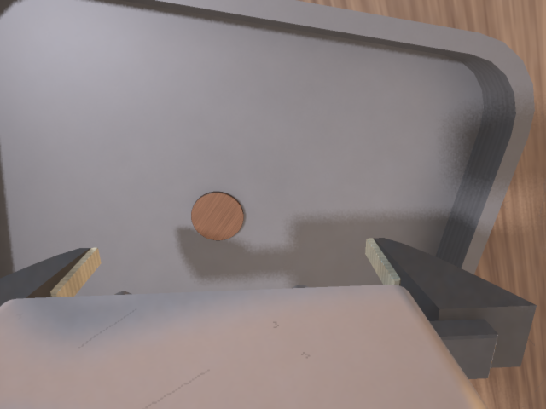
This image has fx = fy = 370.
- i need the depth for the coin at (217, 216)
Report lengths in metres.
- It's 0.167m away.
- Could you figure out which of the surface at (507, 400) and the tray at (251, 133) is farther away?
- The surface at (507, 400).
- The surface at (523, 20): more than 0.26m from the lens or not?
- No.
